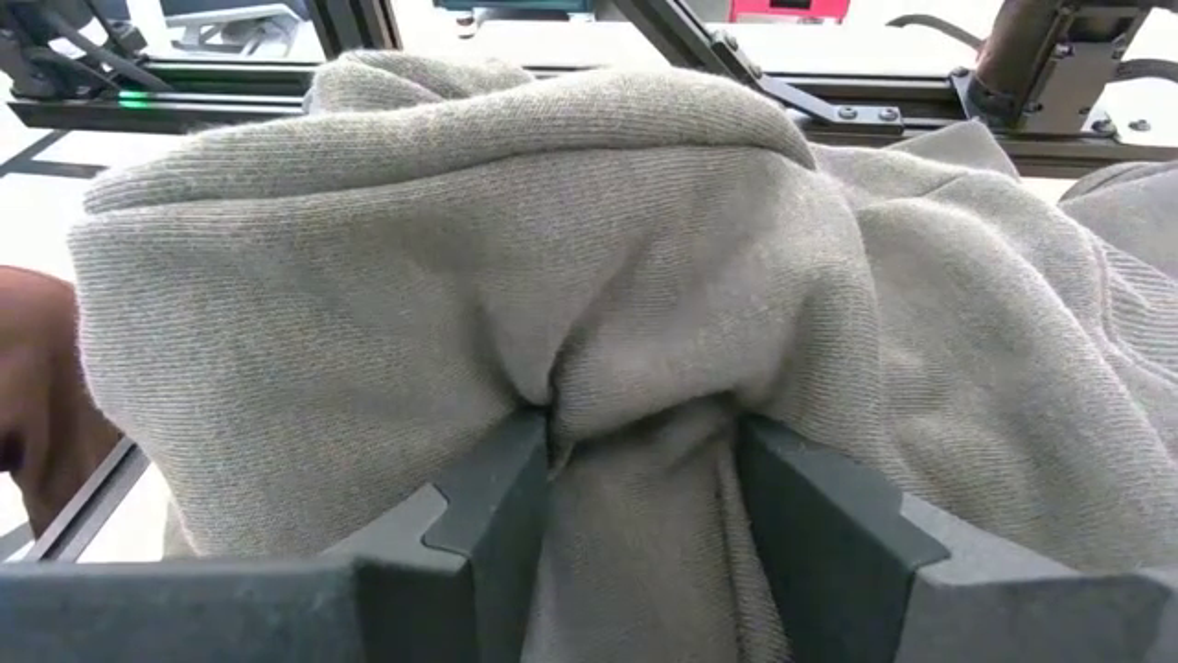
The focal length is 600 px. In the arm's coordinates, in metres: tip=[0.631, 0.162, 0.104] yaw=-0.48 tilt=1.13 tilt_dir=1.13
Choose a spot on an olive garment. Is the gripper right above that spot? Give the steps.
Olive garment: at (634, 433)
Going straight down, the gripper lands at: (648, 437)
Error right in the image ≈ -0.004 m
Error up in the image ≈ -0.002 m
Image right, in the arm's axes = (cos(yaw), sin(yaw)) = (cos(-0.48), sin(-0.48)) = (0.887, -0.462)
Image up, in the arm's axes = (-sin(yaw), cos(yaw)) = (0.462, 0.887)
Move = error right × image right + error up × image up = -0.004 × (0.887, -0.462) + (-0.002) × (0.462, 0.887) = (-0.004, 0.000) m
Goal = tip + move = (0.631, 0.162) + (-0.004, 0.000) = (0.627, 0.162) m
Distance to move = √((-0.004)² + 0.000²) = 0.004 m
Lined up (within 0.02 m)? 0.004 < 0.02, so yes
